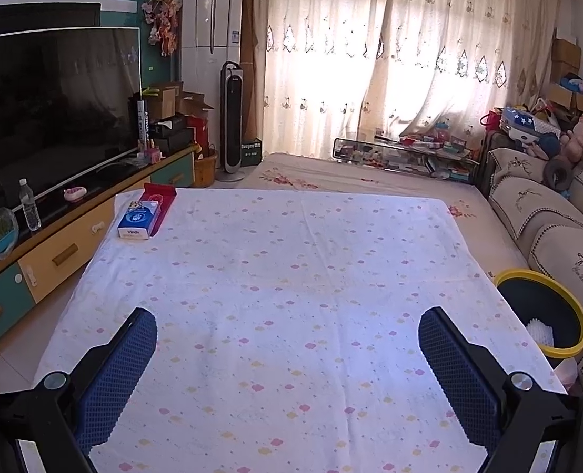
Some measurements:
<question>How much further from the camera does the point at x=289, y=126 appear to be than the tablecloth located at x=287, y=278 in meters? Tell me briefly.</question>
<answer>Approximately 2.49 metres.</answer>
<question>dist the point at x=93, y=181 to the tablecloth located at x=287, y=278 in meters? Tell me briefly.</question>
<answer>I'd say 1.55 metres.</answer>
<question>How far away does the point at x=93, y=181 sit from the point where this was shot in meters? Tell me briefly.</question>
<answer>About 1.50 metres from the camera.</answer>
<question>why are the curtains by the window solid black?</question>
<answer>they aren't black, they're a pale cream colour with a pattern on them.</answer>
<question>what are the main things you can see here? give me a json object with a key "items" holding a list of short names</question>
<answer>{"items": ["table with a speckled white cover", "tv", "wooden cabinet", "curtains", "sofa", "yellow-rimmed tub", "tissue pack", "clear bottle", "cardboard boxes", "gripper fingers"]}</answer>
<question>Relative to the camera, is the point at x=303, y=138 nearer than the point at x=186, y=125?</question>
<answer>No.</answer>
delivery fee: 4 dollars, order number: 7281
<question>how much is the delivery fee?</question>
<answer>4 dollars</answer>
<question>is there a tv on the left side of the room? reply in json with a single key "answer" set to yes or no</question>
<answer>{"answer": "yes"}</answer>
